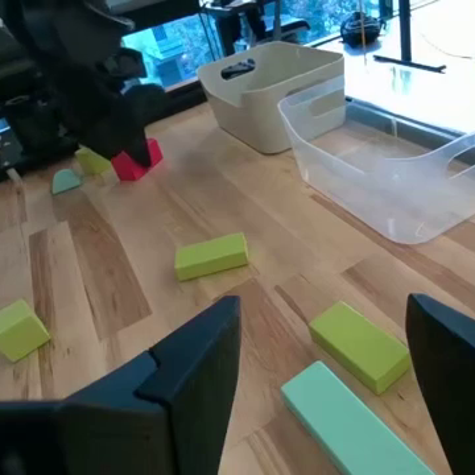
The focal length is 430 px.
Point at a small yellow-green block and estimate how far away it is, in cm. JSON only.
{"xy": [214, 256], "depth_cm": 35.7}
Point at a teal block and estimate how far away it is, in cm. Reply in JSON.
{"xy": [368, 453], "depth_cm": 20.5}
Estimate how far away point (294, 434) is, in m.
0.236
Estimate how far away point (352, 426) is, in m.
0.217
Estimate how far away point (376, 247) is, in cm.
35.0
